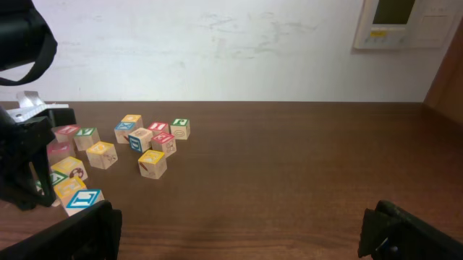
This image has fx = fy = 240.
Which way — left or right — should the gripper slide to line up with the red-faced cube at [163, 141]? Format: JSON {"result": "left"}
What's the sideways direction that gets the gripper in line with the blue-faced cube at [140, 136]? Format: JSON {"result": "left"}
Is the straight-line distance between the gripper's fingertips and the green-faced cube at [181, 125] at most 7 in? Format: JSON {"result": false}
